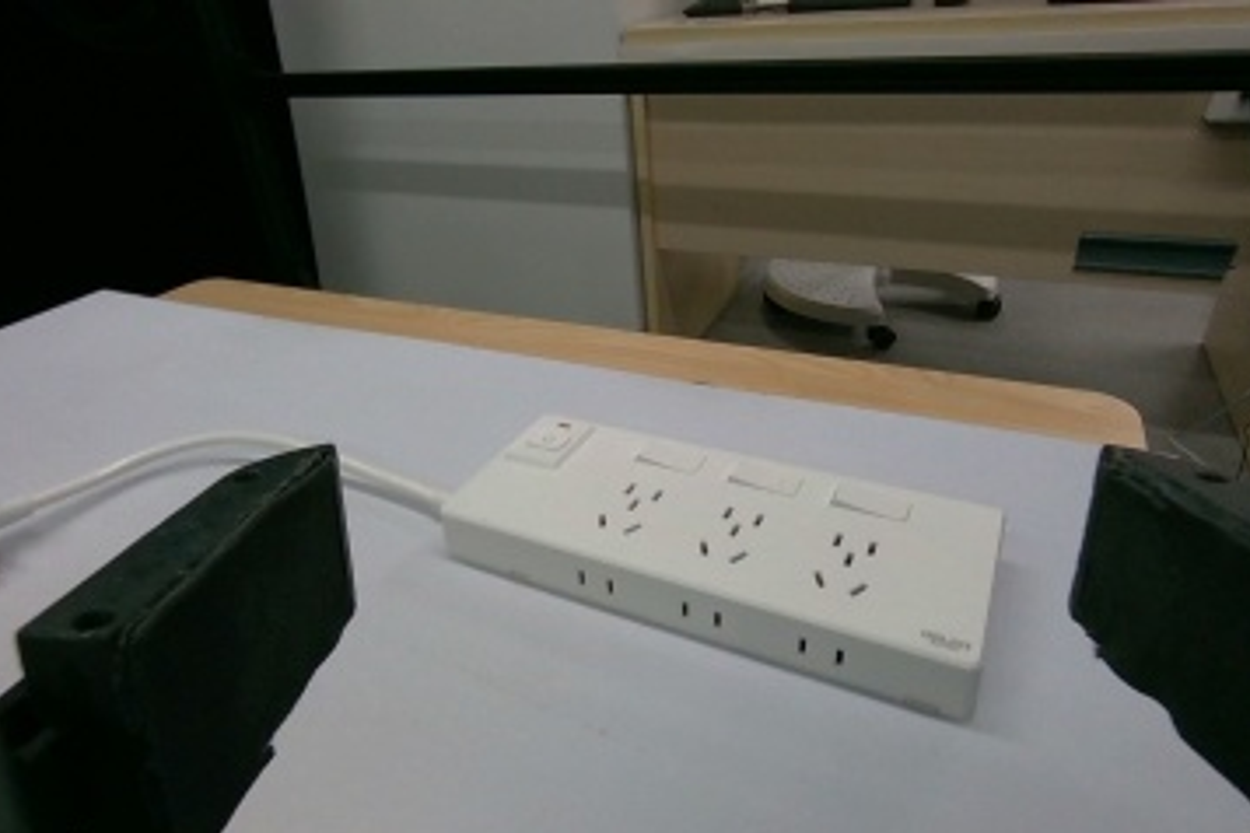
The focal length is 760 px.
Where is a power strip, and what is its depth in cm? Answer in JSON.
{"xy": [817, 568], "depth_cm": 27.2}
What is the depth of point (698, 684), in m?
0.262
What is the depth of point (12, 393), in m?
0.504
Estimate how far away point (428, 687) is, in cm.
26.8
